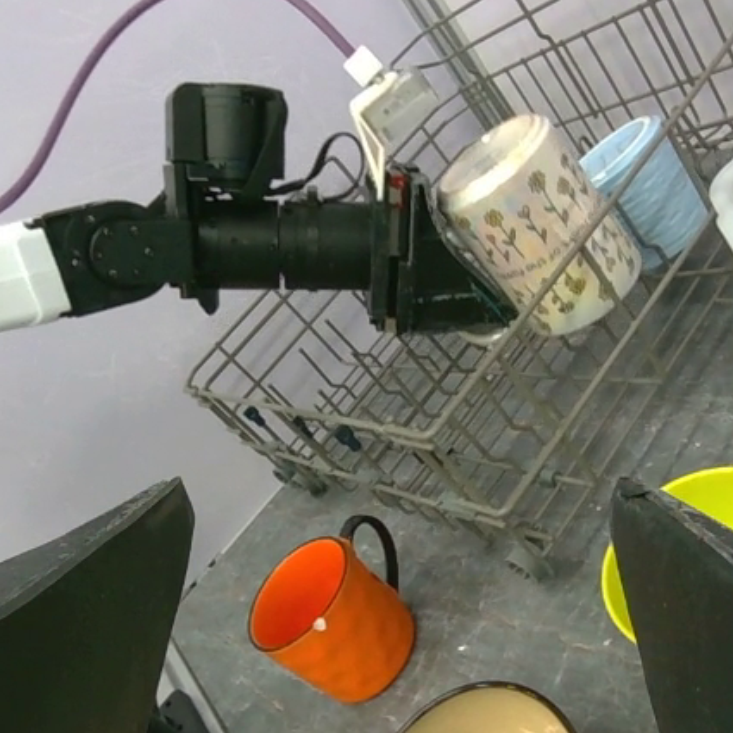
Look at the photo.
If the orange mug @ (332, 625) is struck on the side facing away from the patterned mug @ (519, 200), which way does it get knocked from the camera's view, right or left? Right.
Of the two sideways gaps around the patterned mug @ (519, 200), is the gap to the left border the smaller one? No.
